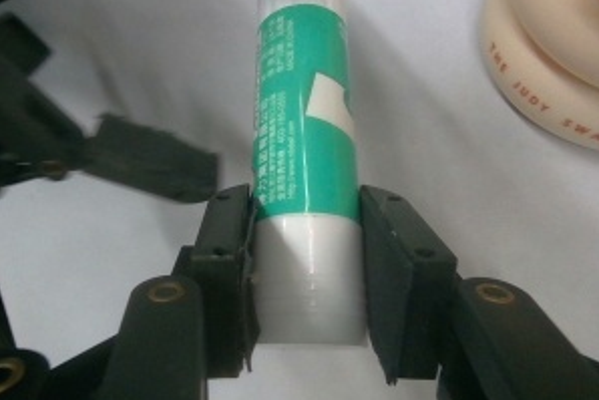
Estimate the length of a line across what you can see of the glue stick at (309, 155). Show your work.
Actual size ~ 1.9 cm
Endpoints: (254, 155), (354, 155)
Size in the image = 354 - 254 = 100 px
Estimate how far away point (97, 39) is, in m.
0.23
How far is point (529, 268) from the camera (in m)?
0.15
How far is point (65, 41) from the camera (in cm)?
23.2
